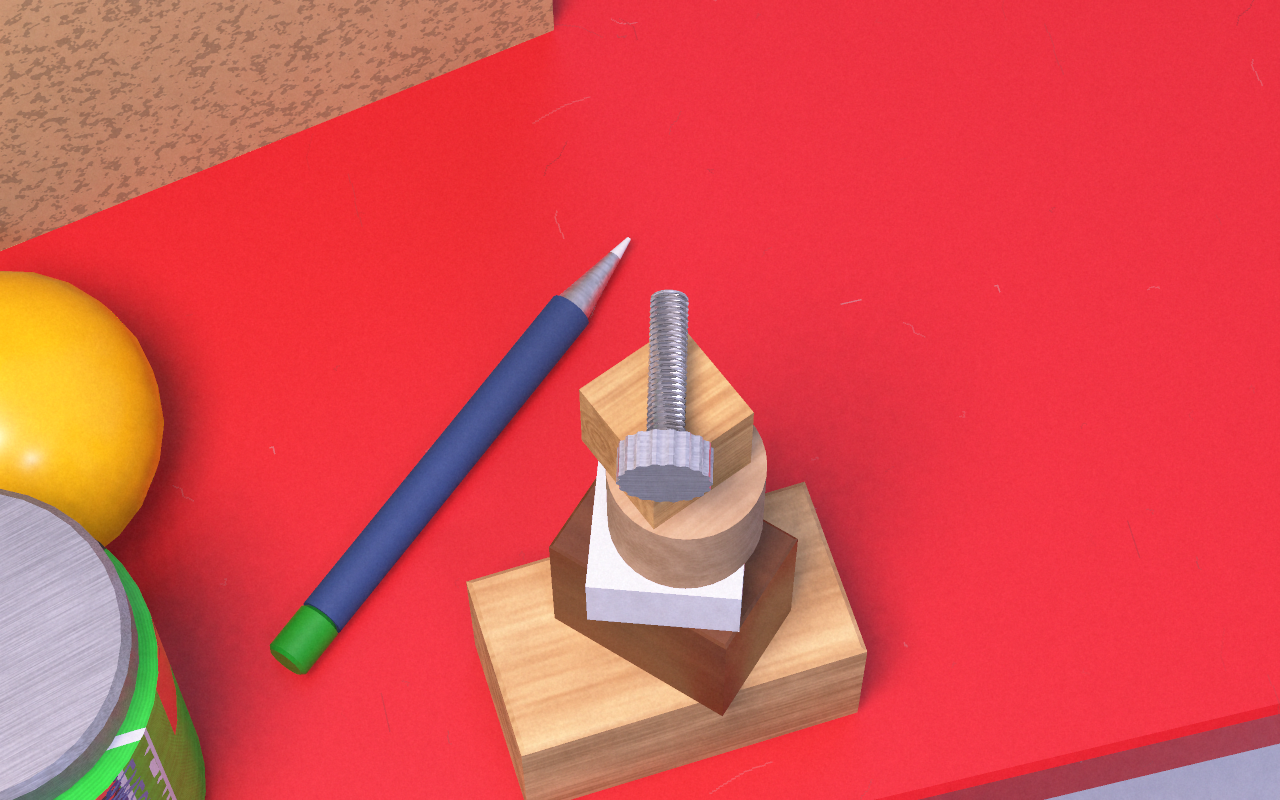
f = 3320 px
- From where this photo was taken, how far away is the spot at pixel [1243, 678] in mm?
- 823mm
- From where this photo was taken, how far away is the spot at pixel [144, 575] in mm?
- 836mm
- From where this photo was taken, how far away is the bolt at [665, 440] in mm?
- 651mm
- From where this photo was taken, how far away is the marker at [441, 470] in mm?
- 836mm
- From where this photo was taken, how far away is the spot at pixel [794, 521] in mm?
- 793mm
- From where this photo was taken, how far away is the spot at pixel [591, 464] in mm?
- 848mm
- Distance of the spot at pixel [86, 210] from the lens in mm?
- 876mm
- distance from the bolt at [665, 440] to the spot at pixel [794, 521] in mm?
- 147mm
